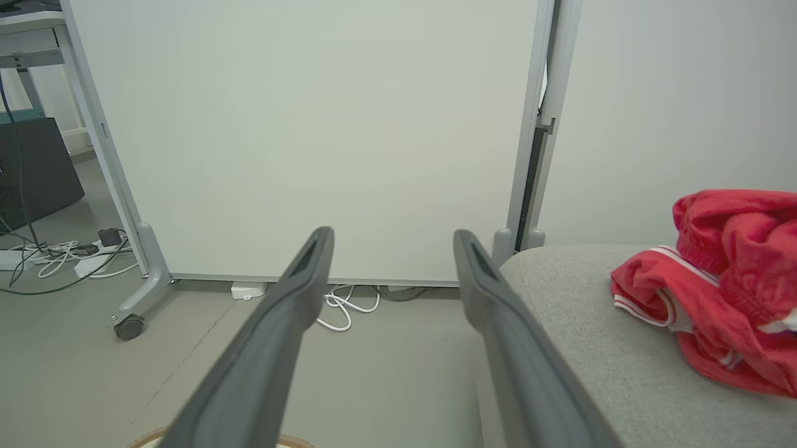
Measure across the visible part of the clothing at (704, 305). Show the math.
Actual size ≈ 14.9 cm
Edges: (704, 191), (704, 374)
Apparent size = 374 - 191 = 183 px
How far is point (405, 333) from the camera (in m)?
0.76
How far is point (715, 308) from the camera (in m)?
0.21
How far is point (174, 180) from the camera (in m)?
0.74
